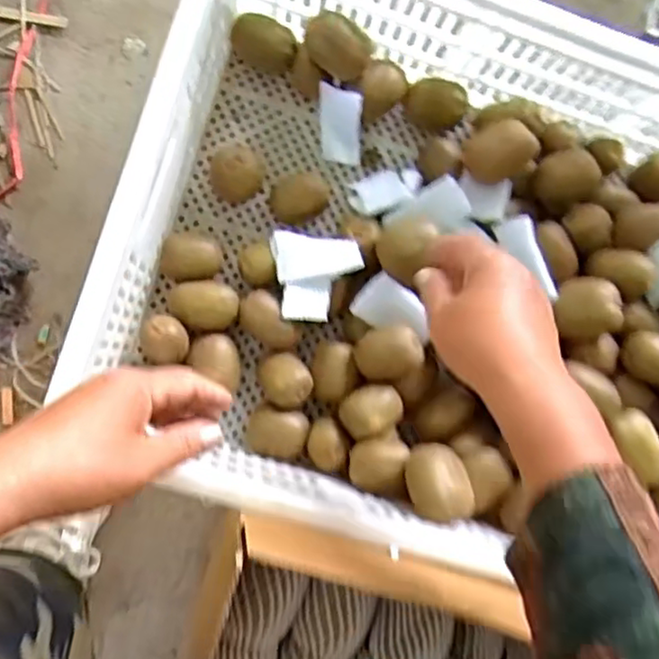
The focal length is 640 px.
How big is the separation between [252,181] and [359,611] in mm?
373

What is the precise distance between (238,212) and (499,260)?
1.023 ft

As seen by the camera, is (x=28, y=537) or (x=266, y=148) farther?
(x=266, y=148)

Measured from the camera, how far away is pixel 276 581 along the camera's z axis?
0.425 m

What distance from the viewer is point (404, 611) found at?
0.463 m

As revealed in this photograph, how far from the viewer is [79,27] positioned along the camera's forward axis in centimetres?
62.9

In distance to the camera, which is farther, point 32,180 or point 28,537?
point 32,180

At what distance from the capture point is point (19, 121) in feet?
2.009

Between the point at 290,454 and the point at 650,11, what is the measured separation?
61.9 centimetres

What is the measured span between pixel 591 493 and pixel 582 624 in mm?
58

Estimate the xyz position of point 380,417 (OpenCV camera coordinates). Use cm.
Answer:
(4.5, 7.8, 57.3)

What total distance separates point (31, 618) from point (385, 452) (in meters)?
0.297

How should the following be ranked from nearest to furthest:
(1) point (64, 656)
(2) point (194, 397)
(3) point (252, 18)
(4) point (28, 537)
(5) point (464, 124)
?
1. (2) point (194, 397)
2. (1) point (64, 656)
3. (4) point (28, 537)
4. (3) point (252, 18)
5. (5) point (464, 124)

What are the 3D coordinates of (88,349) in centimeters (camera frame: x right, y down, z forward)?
(-17.7, 1.5, 47.4)

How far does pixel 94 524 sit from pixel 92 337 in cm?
20.3

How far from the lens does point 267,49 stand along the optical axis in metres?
0.610

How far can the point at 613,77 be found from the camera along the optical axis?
1.856 ft

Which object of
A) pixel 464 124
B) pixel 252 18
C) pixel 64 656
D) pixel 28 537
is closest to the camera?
pixel 64 656

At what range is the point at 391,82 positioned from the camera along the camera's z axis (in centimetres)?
61.6

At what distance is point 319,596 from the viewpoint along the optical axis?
451mm

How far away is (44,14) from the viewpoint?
0.621m

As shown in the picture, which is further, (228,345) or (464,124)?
(464,124)

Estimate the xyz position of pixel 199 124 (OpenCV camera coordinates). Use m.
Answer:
(-0.123, -0.193, 0.607)
